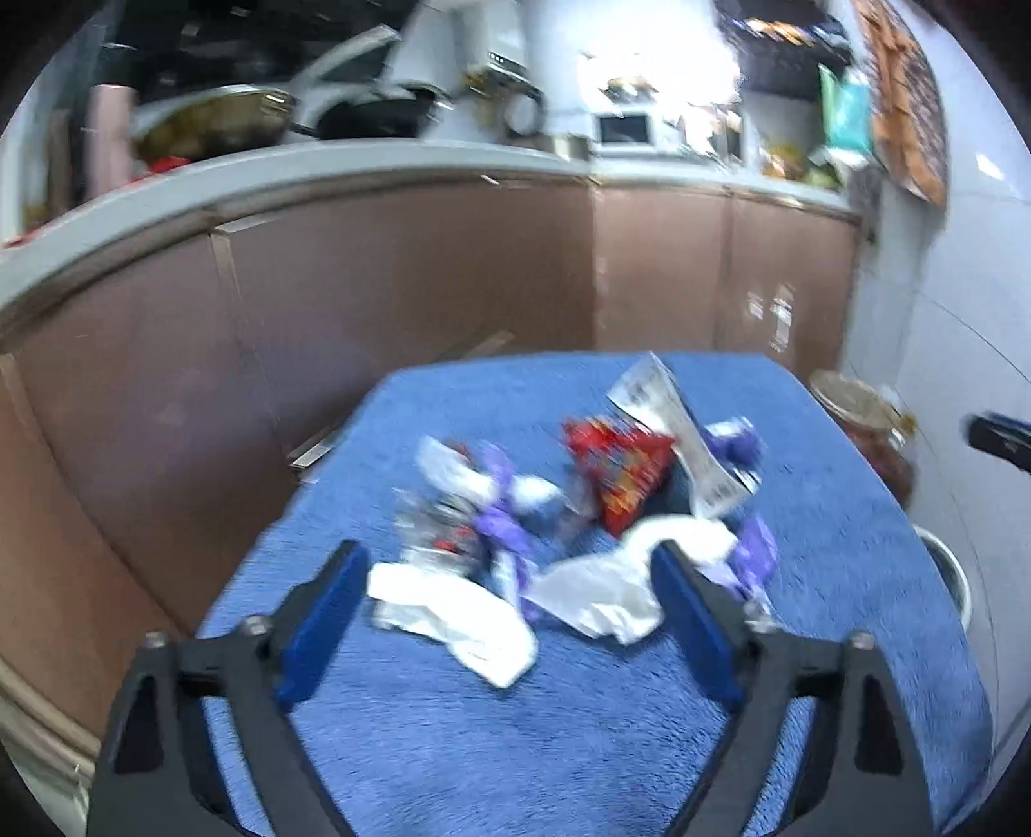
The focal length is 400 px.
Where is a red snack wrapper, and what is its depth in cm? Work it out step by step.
Pixel: (624, 460)
Edges: (591, 479), (673, 442)
Size in pixels = √((673 − 591)² + (479 − 442)²) = 90 px
Real size ≈ 6.4 cm
Distance from the camera = focal length × real size / size in pixels = 400 × 6.4 / 90 = 28.4 cm
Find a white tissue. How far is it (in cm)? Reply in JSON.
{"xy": [481, 629], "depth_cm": 20.3}
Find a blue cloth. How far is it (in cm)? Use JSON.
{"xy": [606, 733], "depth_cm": 15.5}
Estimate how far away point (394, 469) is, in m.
0.359
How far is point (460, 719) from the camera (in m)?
0.169
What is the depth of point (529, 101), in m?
1.286
